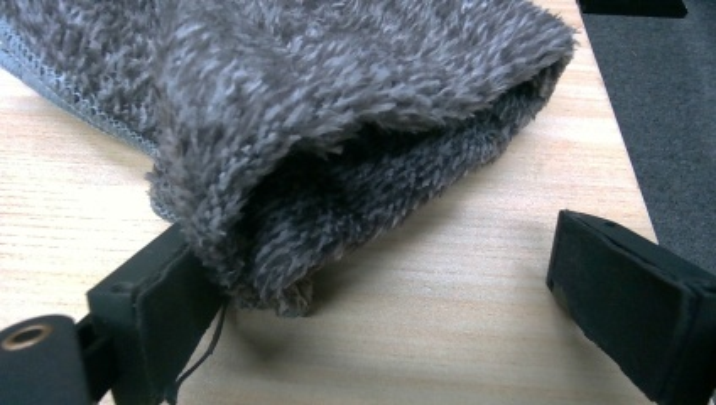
Estimate the distance from the camera to the spot at column 610, row 117. 0.124m
Estimate how far from the lens the spot at column 514, row 53 is. 0.077m
Compute the depth of the spot at column 178, row 336 in camera coordinates. 0.063m
Where along the depth axis is the spot at column 563, row 329, counting from the camera? 0.092m
Can you tell how far the spot at column 615, row 71 is from the camera? 1.012m
The spot at column 598, row 43 is how far from the camera? 1.068m
